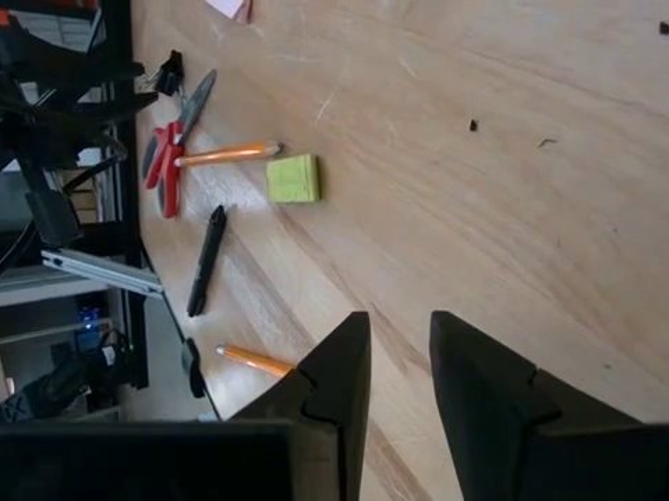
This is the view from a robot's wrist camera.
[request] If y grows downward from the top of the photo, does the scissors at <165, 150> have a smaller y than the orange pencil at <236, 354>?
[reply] yes
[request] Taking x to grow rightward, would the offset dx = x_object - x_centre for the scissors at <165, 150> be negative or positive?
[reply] negative
